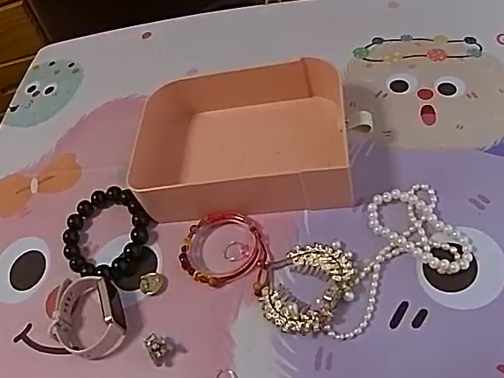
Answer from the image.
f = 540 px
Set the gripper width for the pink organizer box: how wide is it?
186 millimetres

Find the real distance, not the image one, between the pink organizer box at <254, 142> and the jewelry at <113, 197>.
135 millimetres

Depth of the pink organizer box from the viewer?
471 millimetres

